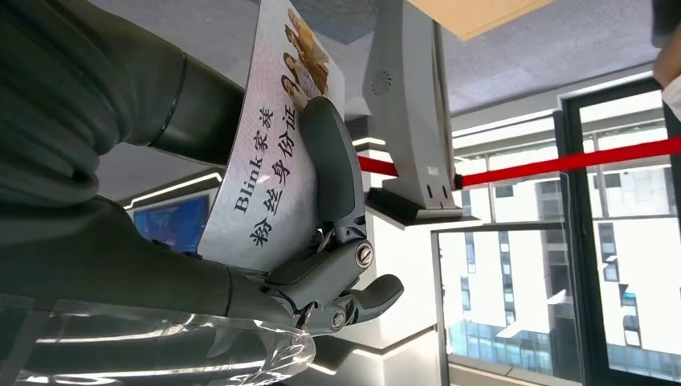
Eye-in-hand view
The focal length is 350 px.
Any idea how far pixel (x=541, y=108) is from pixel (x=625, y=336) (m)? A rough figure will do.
2.0

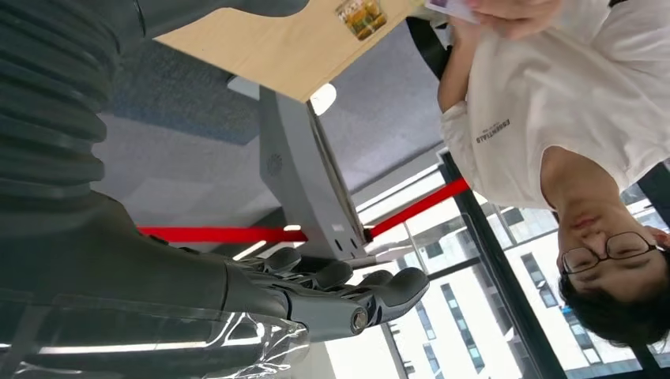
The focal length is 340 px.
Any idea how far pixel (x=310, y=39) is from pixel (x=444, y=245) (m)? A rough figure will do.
3.5

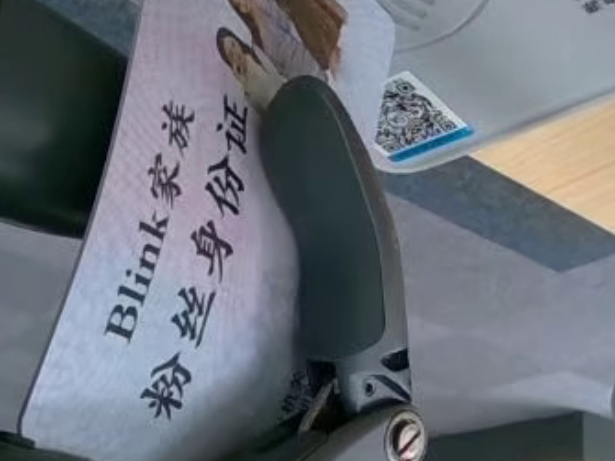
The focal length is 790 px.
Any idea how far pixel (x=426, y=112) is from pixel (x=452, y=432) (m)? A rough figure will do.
3.8

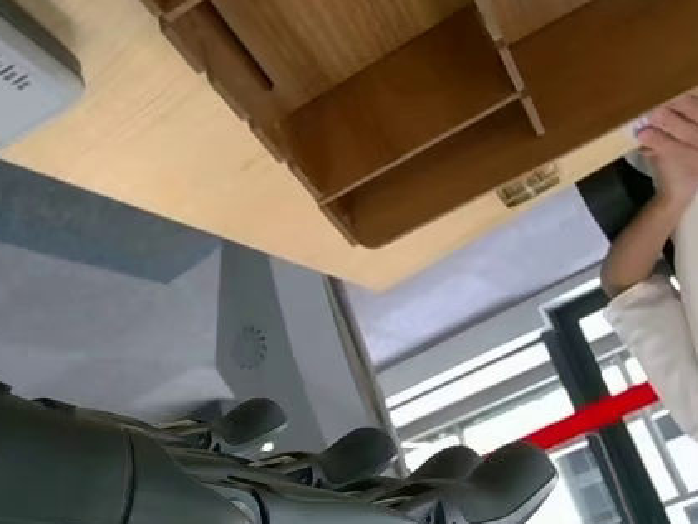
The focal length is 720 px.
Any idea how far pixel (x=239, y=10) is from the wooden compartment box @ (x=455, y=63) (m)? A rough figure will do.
0.1

